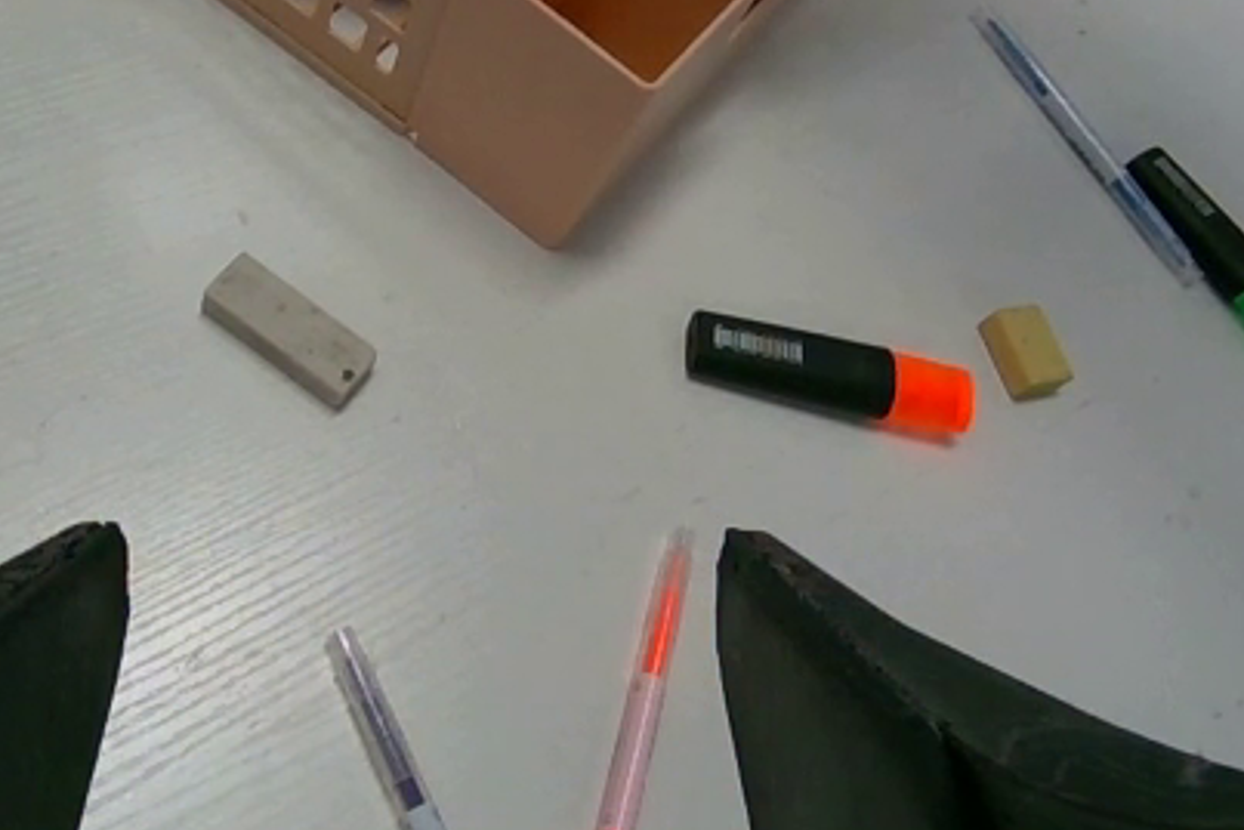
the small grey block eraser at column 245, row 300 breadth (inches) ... 0.9
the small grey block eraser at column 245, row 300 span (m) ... 0.055
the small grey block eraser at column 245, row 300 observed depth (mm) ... 374
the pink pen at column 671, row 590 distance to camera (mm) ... 380
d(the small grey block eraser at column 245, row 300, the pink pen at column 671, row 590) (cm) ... 16.0
